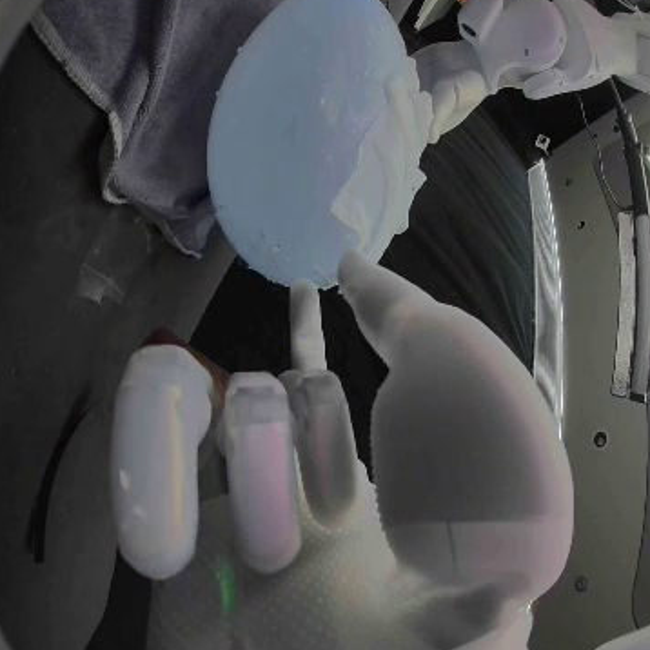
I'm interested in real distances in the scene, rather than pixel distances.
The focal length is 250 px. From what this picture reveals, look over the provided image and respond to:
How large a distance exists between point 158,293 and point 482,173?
1.976m

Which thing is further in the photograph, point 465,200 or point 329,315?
point 465,200

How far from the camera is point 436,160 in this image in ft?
4.075

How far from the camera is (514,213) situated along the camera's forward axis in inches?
59.53

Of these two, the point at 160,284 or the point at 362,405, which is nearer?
the point at 160,284

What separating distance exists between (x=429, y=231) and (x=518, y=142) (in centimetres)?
221.0

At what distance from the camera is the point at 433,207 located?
112.6 centimetres

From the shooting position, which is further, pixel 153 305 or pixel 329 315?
pixel 329 315

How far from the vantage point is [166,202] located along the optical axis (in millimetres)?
152

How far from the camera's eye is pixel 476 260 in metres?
1.171

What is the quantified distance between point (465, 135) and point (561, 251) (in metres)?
1.041

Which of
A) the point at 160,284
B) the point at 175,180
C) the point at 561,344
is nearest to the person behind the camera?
the point at 175,180

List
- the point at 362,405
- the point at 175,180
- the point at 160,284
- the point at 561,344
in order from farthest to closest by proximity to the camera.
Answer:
the point at 561,344 > the point at 362,405 > the point at 160,284 > the point at 175,180

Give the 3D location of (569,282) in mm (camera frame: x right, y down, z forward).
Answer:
(1672, -284, 1147)

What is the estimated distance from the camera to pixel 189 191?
0.578 feet

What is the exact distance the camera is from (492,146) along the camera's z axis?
165.3 centimetres

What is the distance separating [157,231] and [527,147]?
326.9cm

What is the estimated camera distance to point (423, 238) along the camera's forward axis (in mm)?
1053

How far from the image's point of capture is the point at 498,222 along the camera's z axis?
136.6 cm

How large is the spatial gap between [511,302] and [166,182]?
1.658 m

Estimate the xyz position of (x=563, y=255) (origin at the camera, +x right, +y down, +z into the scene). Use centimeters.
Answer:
(176.8, -47.5, 125.6)

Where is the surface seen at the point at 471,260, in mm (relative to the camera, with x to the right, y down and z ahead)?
(780, -295, 1155)

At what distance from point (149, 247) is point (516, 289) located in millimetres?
1782
